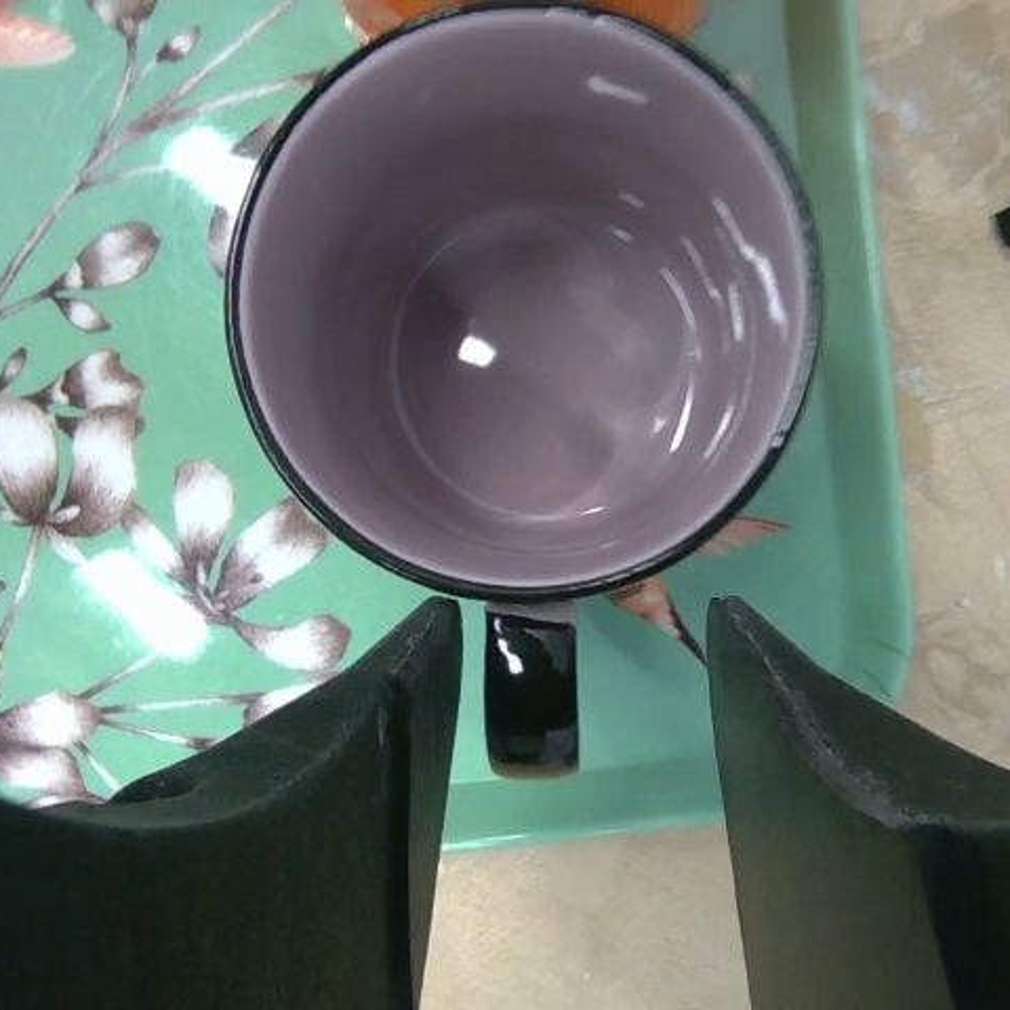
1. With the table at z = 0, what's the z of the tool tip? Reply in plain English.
The tips are 0.078m up.
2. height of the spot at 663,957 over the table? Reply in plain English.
Its height is 0.000m.
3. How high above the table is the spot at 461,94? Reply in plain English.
Its height is 0.082m.
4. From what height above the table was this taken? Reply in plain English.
It's 0.227m up.
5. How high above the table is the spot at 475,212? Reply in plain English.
It's 0.053m up.
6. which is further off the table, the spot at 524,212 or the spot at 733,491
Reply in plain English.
The spot at 733,491 is higher.
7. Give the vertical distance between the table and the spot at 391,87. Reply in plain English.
Its height is 0.087m.
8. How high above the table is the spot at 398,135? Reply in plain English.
It's 0.080m up.
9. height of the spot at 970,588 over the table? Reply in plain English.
Its height is 0.000m.
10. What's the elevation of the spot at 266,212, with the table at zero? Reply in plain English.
Its height is 0.091m.
